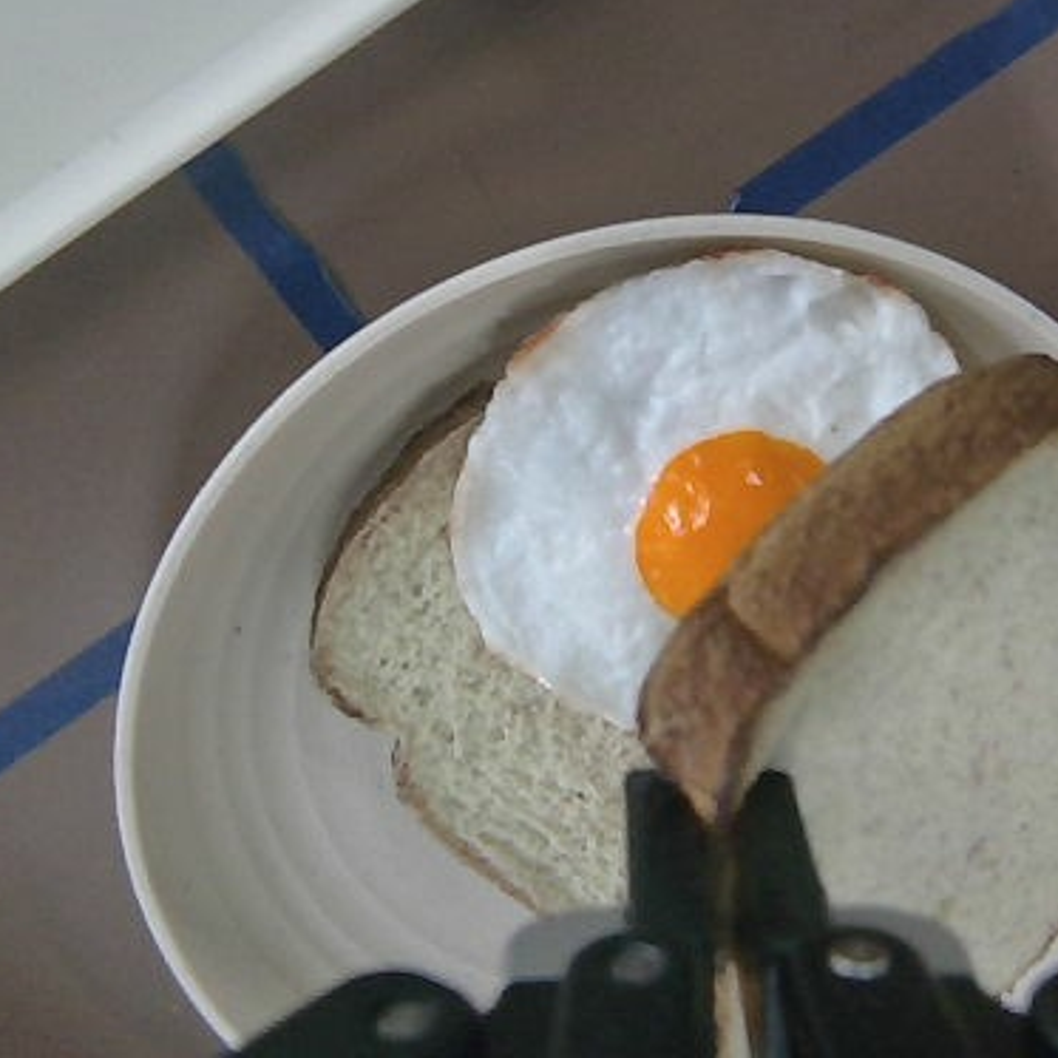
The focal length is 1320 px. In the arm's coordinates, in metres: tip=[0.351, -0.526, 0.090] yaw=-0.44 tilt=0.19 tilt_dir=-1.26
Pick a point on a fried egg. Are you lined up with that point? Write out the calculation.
Fried egg: at (645, 435)
Where the gripper would land: (630, 626)
Gap right in the image ≈ 0.003 m
Gap up in the image ≈ 0.033 m
Image right, in the arm's axes = (cos(yaw), sin(yaw)) = (cos(-0.44), sin(-0.44)) = (0.905, -0.426)
Image up, in the arm's axes = (-sin(yaw), cos(yaw)) = (0.426, 0.905)
Move = gap right × image right + gap up × image up = 0.003 × (0.905, -0.426) + 0.033 × (0.426, 0.905) = (0.017, 0.029) m
New position = tip + move = (0.351, -0.526) + (0.017, 0.029) = (0.368, -0.497) m
Distance to move = √(0.017² + 0.029²) = 0.034 m
Lined up (within 0.02 m)? 0.034 ≥ 0.02, so no
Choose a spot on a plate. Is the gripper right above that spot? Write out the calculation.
Plate: at (285, 875)
Where the gripper would land: (630, 626)
Gap right in the image ≈ -0.064 m
Gap up in the image ≈ -0.054 m
Image right, in the arm's axes = (cos(yaw), sin(yaw)) = (cos(-0.44), sin(-0.44)) = (0.905, -0.426)
Image up, in the arm's axes = (-sin(yaw), cos(yaw)) = (0.426, 0.905)
Move = gap right × image right + gap up × image up = -0.064 × (0.905, -0.426) + (-0.054) × (0.426, 0.905) = (-0.081, -0.022) m
New position = tip + move = (0.351, -0.526) + (-0.081, -0.022) = (0.270, -0.548) m
Distance to move = √((-0.081)² + (-0.022)²) = 0.084 m
Lined up (within 0.02 m)? 0.084 ≥ 0.02, so no
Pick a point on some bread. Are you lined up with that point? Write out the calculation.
Bread: at (511, 772)
Where the gripper would land: (630, 626)
Gap right in the image ≈ -0.021 m
Gap up in the image ≈ -0.031 m
Image right, in the arm's axes = (cos(yaw), sin(yaw)) = (cos(-0.44), sin(-0.44)) = (0.905, -0.426)
Image up, in the arm's axes = (-sin(yaw), cos(yaw)) = (0.426, 0.905)
Move = gap right × image right + gap up × image up = -0.021 × (0.905, -0.426) + (-0.031) × (0.426, 0.905) = (-0.032, -0.019) m
New position = tip + move = (0.351, -0.526) + (-0.032, -0.019) = (0.319, -0.545) m
Distance to move = √((-0.032)² + (-0.019)²) = 0.037 m
Lined up (within 0.02 m)? 0.037 ≥ 0.02, so no
